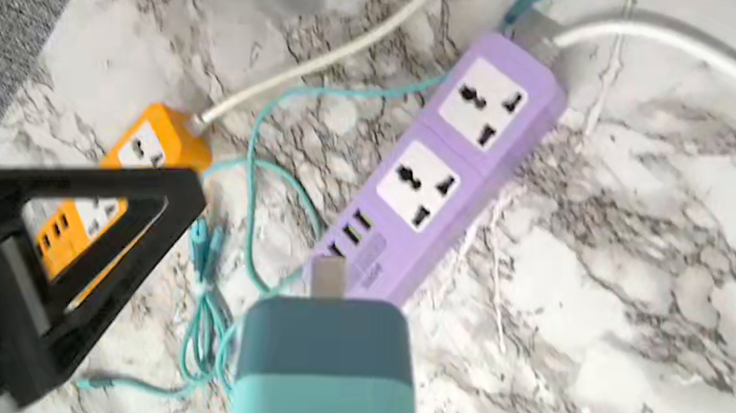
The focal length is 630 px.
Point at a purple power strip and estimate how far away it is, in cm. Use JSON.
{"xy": [479, 130], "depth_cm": 31.2}
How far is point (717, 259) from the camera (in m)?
0.278
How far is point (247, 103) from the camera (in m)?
0.430
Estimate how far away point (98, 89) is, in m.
0.510
